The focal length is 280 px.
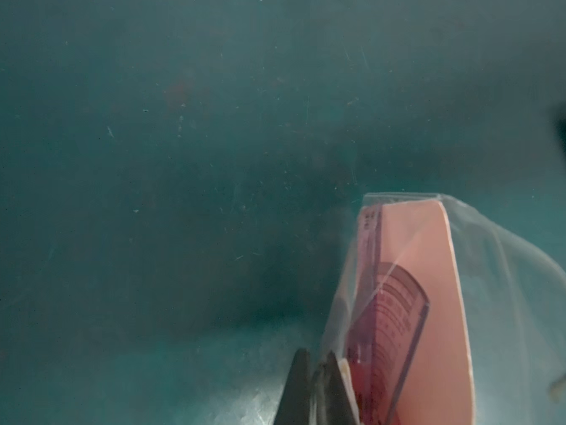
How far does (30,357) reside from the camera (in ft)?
0.499

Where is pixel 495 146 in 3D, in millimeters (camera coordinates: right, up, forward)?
(141, 41, 172)

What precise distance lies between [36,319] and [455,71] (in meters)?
0.278

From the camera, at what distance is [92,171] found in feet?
0.542

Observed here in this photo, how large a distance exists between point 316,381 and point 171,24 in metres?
0.197

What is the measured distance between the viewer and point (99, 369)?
15.1 cm

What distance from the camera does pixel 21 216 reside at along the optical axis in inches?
6.35

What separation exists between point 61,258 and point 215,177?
8.6cm

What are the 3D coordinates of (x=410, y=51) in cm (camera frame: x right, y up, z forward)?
(8.6, 10.2, 18.1)

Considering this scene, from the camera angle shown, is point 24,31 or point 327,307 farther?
point 24,31

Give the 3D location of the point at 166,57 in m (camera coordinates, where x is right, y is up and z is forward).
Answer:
(-0.068, 0.086, 0.176)

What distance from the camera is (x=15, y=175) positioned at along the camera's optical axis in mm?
164

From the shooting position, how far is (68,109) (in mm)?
170

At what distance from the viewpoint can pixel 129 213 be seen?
162mm

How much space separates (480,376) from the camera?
5.92 inches

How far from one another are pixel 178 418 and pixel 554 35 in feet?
1.103

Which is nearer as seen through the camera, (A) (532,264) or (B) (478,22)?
(A) (532,264)

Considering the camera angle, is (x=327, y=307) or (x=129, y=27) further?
(x=129, y=27)

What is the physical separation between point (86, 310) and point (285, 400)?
0.129m

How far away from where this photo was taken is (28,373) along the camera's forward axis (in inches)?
5.95

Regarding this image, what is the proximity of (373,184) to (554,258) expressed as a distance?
0.126 m
